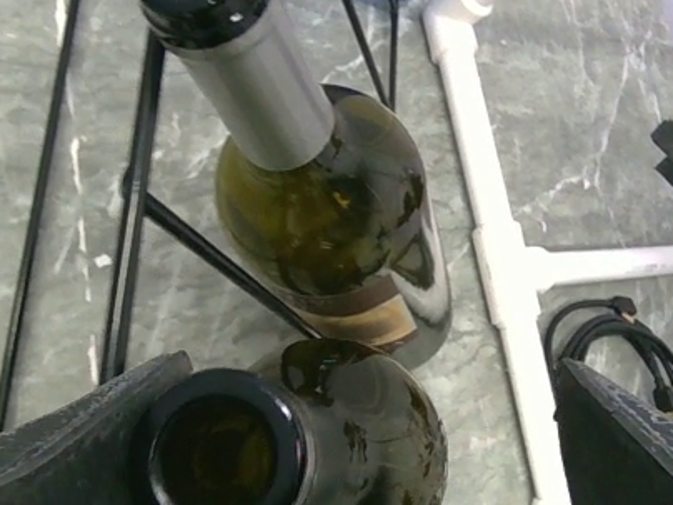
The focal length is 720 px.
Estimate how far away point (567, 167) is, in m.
0.59
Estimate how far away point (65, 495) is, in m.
0.10
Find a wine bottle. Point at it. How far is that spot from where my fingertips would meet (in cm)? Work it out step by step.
Where the fingertips would meet: at (373, 374), depth ≈ 14.9 cm
Wine bottle: at (319, 189), depth ≈ 21.7 cm
Forward = object depth − fingertip depth = 21.7 − 14.9 = 6.8 cm
Right of the fingertips ≈ -1.9 cm
Down from the fingertips ≈ -4.8 cm
Straight-line distance = √(forward² + right² + down²) = √(6.8² + (-1.9)² + (-4.8)²) = 8.5 cm
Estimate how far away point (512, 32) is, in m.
0.59
